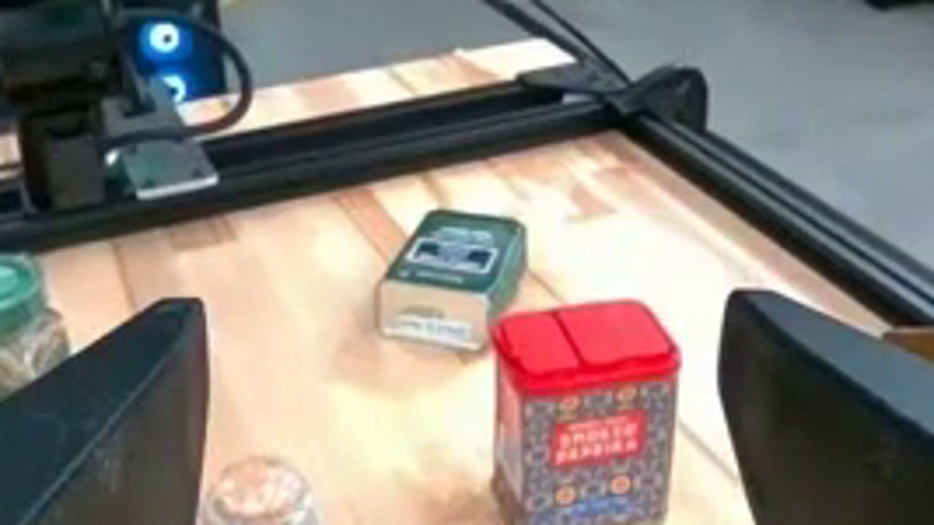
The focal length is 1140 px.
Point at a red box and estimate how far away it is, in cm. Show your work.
Pixel: (585, 358)
Opposite edges: (498, 423), (673, 423)
Apparent size = 673 - 498 = 175 px
Real size: about 6.6 cm
Depth = focal length * real size / apparent size = 1140 * 6.6 / 175 = 43.0 cm
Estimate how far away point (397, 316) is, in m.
0.576
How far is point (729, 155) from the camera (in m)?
0.721
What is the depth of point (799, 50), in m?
3.165
